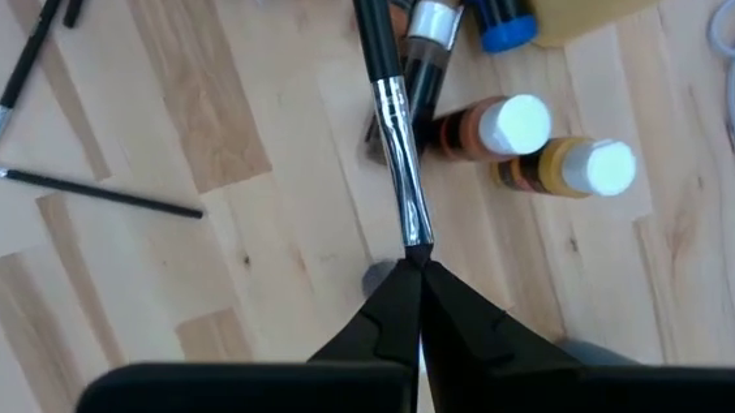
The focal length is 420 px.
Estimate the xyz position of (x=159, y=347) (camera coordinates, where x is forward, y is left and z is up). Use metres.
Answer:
(0.269, 0.131, -0.089)

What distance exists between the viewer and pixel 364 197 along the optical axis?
0.28 m

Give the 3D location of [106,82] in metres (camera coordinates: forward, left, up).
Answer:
(0.249, 0.153, 0.072)

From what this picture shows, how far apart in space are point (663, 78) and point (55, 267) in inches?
17.05

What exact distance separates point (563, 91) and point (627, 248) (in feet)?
0.43

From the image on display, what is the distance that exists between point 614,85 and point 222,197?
28.6 cm

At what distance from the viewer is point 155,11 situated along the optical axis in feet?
0.82

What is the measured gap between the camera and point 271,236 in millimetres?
274

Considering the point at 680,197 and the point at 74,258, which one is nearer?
the point at 74,258

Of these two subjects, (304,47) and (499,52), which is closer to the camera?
(304,47)

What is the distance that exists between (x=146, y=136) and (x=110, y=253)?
7.5 cm

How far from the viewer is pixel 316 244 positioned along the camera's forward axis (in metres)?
0.28

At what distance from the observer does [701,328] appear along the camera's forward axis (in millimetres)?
337

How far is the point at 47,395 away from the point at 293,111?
230 millimetres

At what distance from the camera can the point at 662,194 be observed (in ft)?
1.04

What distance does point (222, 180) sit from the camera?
26.5 centimetres

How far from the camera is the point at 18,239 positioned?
0.820 feet

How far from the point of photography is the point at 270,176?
0.27m

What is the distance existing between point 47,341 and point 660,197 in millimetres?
433

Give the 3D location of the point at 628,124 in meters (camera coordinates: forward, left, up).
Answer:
(0.308, -0.195, 0.061)

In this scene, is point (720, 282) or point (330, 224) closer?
point (330, 224)
